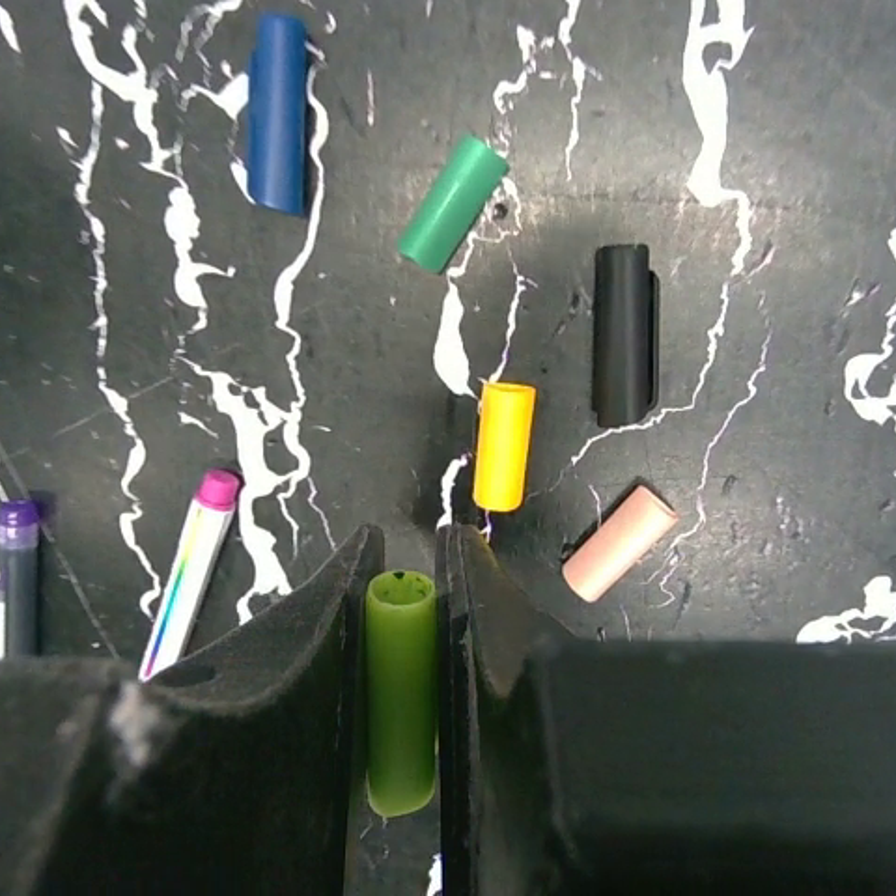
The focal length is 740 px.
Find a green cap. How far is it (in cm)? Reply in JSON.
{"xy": [447, 213], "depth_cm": 16.5}
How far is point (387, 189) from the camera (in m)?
0.175
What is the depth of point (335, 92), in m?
0.171
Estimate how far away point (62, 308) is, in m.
0.192
